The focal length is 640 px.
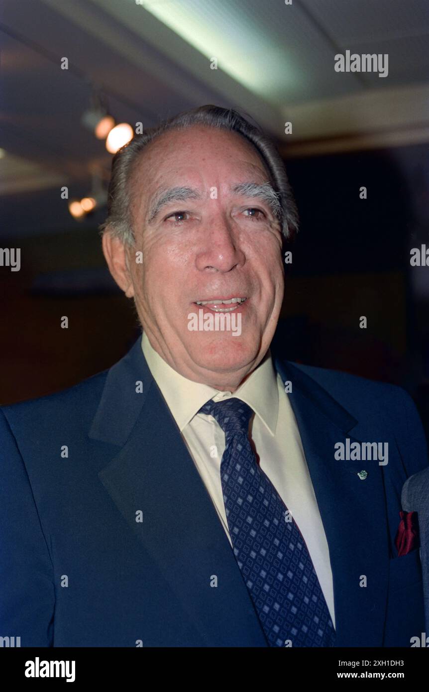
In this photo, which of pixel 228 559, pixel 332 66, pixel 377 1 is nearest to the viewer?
pixel 228 559

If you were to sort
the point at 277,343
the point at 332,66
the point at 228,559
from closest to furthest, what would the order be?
1. the point at 228,559
2. the point at 332,66
3. the point at 277,343

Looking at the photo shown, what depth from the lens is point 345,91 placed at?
7.57ft

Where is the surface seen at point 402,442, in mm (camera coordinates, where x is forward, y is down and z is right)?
(1603, 241, 468)

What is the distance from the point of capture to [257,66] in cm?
219

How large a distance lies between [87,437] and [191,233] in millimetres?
477

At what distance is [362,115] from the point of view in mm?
2447

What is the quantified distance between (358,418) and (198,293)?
53cm

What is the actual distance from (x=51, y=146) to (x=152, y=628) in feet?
6.33

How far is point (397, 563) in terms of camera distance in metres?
1.41

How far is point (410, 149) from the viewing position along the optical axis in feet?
8.21

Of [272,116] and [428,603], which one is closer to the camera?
[428,603]

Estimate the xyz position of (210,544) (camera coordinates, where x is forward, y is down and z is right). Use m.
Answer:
(1.25, 0.38, -0.01)

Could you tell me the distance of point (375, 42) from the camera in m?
1.92

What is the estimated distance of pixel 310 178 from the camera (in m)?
2.61

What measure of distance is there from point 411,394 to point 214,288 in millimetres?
1536

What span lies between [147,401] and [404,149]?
5.48ft

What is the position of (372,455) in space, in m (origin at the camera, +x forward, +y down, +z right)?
(1.50, 0.25, 0.37)

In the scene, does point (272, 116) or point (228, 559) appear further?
point (272, 116)

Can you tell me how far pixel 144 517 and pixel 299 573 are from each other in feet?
1.08

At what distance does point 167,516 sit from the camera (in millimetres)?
1256

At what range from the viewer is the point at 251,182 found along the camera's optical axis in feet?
4.57

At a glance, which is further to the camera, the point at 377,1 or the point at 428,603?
the point at 377,1
